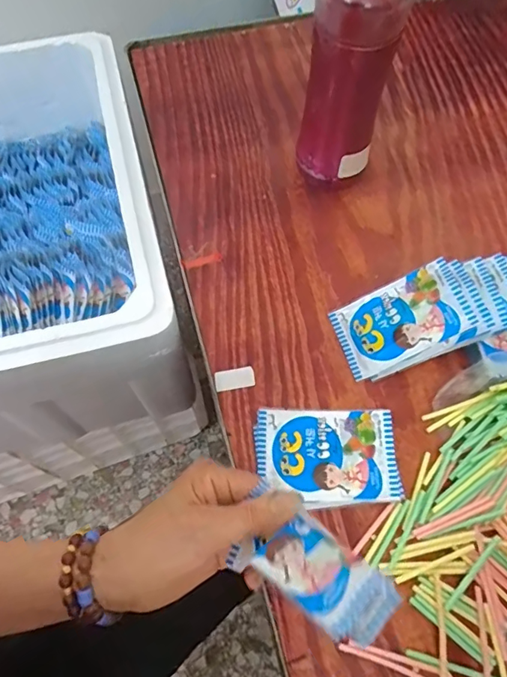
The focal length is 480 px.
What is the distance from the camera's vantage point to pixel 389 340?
15.35 inches

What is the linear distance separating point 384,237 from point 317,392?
0.556 feet

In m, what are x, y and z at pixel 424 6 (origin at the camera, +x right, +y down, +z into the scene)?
(0.215, -0.416, 0.603)

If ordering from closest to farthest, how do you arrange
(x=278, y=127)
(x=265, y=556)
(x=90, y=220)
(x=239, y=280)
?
(x=265, y=556) → (x=239, y=280) → (x=278, y=127) → (x=90, y=220)

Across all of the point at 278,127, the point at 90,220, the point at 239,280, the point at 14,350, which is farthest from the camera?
the point at 90,220

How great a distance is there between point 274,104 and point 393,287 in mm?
264

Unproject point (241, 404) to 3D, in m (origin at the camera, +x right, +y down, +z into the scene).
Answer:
(-0.009, 0.054, 0.389)

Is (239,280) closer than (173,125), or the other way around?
(239,280)

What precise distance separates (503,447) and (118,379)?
0.336 meters

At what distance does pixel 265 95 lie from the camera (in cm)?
52.9

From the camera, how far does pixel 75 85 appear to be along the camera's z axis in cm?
59.9

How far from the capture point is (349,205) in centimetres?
47.6

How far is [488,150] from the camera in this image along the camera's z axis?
0.507 m

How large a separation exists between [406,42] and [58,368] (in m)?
0.534

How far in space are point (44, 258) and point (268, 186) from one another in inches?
11.02

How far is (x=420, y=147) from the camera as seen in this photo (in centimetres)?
50.9

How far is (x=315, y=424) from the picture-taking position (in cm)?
38.0

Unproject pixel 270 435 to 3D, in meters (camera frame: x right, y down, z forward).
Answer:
(0.013, 0.076, 0.374)

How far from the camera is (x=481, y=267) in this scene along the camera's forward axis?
0.395 metres

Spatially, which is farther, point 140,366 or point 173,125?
point 173,125

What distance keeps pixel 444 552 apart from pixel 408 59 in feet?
1.719

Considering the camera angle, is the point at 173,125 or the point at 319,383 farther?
the point at 173,125

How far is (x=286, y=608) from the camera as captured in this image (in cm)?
32.9
